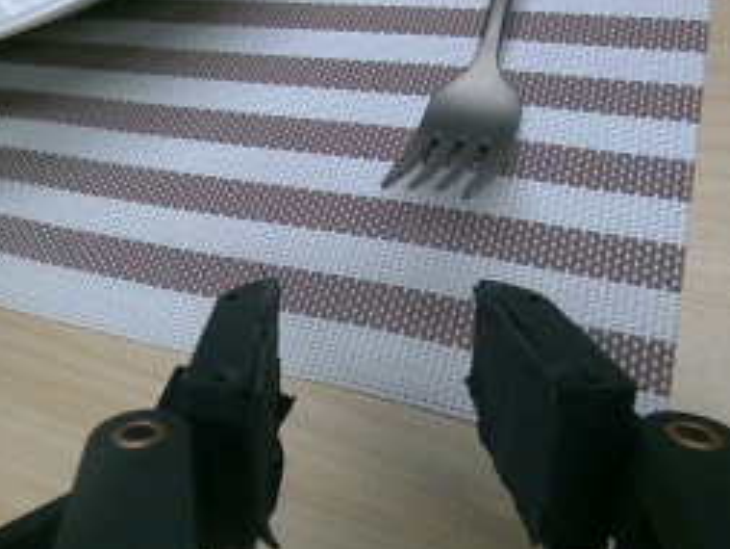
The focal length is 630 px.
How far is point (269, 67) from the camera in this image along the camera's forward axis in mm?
183

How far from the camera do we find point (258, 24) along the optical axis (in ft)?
0.635

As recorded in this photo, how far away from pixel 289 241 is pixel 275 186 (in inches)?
0.70

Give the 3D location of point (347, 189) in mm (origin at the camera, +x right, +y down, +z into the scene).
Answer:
(-5, -21, 157)

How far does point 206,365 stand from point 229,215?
9.2 cm

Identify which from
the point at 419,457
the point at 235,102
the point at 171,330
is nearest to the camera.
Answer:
the point at 419,457

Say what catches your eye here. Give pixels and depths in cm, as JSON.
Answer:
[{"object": "silver metal fork", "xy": [468, 117], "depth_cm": 15.8}]

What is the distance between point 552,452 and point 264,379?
0.114 feet

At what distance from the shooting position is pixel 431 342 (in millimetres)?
135

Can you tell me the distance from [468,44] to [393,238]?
0.211 ft

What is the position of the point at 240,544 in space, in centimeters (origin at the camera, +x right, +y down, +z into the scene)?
(-1.5, 3.2, 7.4)

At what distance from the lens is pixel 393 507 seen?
120 millimetres

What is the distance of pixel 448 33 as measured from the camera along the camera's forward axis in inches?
7.03

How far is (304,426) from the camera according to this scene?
13.0 centimetres

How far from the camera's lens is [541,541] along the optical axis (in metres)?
0.076

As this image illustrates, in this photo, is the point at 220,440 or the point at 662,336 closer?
the point at 220,440

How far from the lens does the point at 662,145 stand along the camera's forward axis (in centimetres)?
15.0

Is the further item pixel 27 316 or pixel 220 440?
pixel 27 316
